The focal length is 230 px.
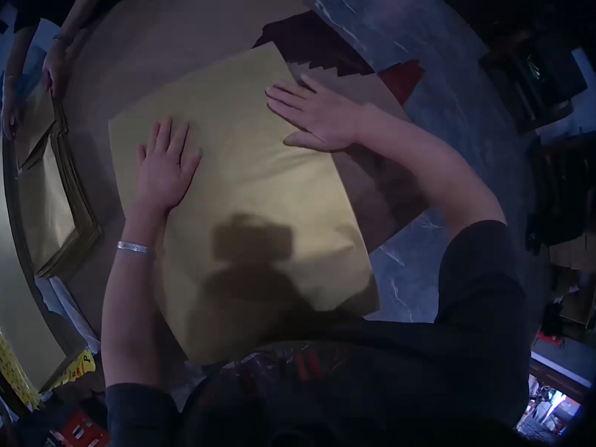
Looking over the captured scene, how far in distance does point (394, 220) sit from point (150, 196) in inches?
14.66

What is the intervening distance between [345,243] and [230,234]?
0.172 metres

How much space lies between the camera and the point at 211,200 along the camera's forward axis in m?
0.326

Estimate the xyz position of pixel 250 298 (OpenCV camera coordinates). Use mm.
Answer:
(-74, 118, 343)

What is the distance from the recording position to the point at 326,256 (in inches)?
13.46

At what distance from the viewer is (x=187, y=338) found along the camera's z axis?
32.4cm

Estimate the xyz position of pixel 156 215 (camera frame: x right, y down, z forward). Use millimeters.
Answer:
(-195, -11, 274)

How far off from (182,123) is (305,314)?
1.218 feet

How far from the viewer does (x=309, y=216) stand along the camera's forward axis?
0.335 metres

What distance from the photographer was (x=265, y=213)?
1.086 feet

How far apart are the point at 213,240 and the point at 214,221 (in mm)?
29

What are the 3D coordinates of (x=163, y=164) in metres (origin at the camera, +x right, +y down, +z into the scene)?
(-0.195, -0.087, 0.284)

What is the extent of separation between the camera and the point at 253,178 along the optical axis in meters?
0.327

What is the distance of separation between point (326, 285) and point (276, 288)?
7.9 centimetres

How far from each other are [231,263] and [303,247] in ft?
0.365

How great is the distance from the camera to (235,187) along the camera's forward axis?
1.070ft

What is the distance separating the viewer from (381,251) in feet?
2.961

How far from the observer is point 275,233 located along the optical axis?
1.097 feet
